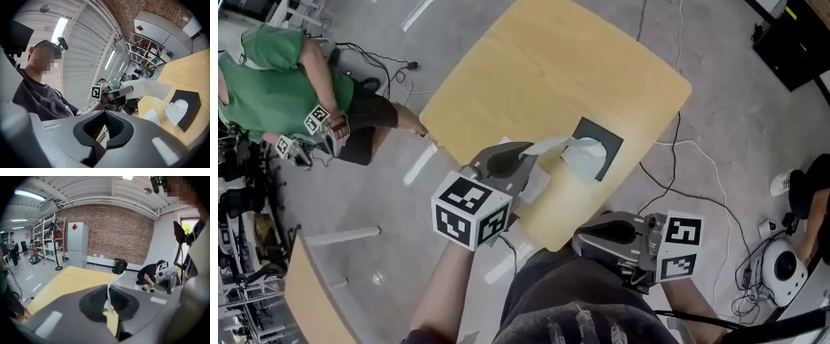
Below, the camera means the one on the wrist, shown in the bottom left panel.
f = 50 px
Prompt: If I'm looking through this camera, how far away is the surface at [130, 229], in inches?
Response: Approx. 59.7 inches

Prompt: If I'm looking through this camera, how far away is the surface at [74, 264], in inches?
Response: Approx. 60.2 inches

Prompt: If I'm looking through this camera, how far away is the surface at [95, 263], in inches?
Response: Approx. 81.9 inches

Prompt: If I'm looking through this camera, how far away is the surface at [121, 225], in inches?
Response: Approx. 59.1 inches

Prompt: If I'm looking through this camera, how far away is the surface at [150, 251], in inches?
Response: Approx. 62.2 inches

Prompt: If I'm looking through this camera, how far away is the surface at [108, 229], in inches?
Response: Approx. 62.2 inches

